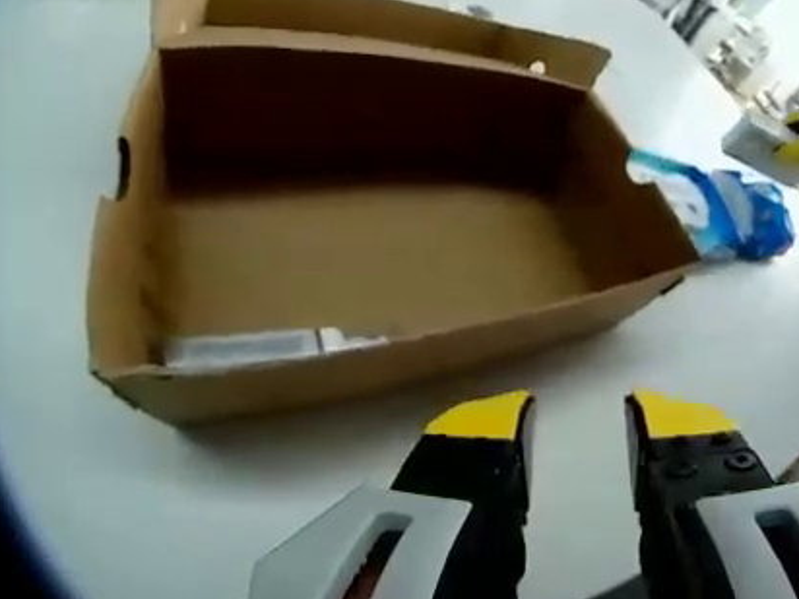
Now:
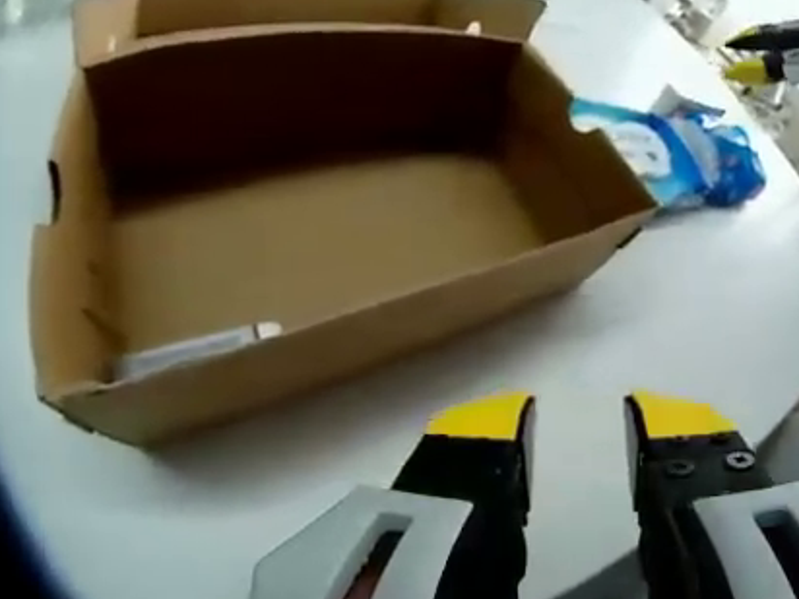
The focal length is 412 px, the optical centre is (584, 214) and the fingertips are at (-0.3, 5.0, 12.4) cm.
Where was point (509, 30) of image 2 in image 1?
[573, 76]
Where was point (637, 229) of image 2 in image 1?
[679, 279]
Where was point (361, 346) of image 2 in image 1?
[406, 365]
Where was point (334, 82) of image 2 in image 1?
[405, 107]
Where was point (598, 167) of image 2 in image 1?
[649, 220]
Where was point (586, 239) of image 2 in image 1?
[634, 287]
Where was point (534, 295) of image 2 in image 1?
[574, 332]
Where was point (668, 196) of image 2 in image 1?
[706, 248]
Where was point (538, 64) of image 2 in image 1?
[600, 113]
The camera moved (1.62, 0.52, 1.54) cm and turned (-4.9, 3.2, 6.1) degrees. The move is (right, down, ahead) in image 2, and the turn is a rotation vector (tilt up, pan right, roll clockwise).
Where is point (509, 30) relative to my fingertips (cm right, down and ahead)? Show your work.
Match in image 1: (573, 76)
Lens distortion: too large to triangulate
Depth ≈ 28.7 cm
Right of the camera ≈ -5.8 cm
Down from the camera ≈ -14.0 cm
Offset = (right, down, depth) − fingertips = (-5.8, -14.0, 28.7) − (-0.3, 5.0, 12.4) = (-5.5, -19.0, 16.3) cm
Between the fingers? no
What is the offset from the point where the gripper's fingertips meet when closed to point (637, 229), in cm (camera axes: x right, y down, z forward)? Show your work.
Match in image 1: (679, 279)
Lens distortion: too large to triangulate
Depth ≈ 23.4 cm
Right of the camera = (x − centre x) × depth / focal length = (637 − 584) × 23.4 / 412 = 3.0 cm
Down from the camera = (y − centre y) × depth / focal length = (229 − 214) × 23.4 / 412 = 0.9 cm
Offset = (right, down, depth) − fingertips = (3.0, 0.9, 23.4) − (-0.3, 5.0, 12.4) = (3.3, -4.1, 11.0) cm
Between the fingers? no
